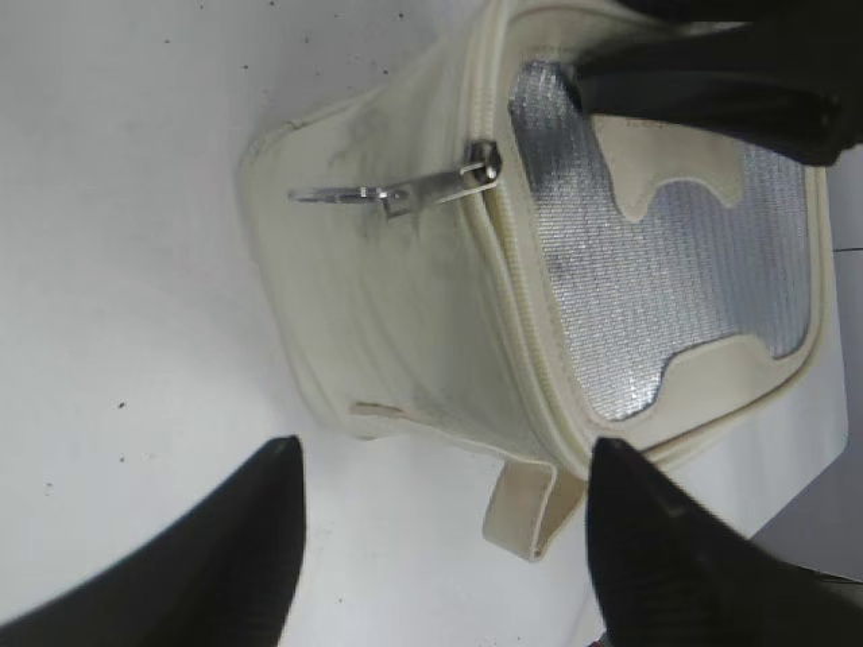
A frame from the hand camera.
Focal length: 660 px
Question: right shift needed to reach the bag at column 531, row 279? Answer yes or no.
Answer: yes

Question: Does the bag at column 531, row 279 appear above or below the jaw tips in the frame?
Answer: above

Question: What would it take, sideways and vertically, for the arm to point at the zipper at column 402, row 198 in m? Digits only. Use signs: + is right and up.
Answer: -0.010, +0.040

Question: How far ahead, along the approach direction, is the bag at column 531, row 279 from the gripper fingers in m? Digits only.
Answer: 0.050

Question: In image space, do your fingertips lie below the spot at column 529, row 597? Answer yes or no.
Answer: no

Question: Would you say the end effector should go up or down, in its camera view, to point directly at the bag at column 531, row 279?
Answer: up

